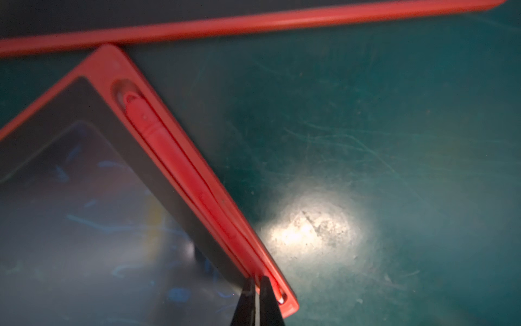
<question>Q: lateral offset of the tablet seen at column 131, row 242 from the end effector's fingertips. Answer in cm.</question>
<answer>5.8 cm to the left</answer>
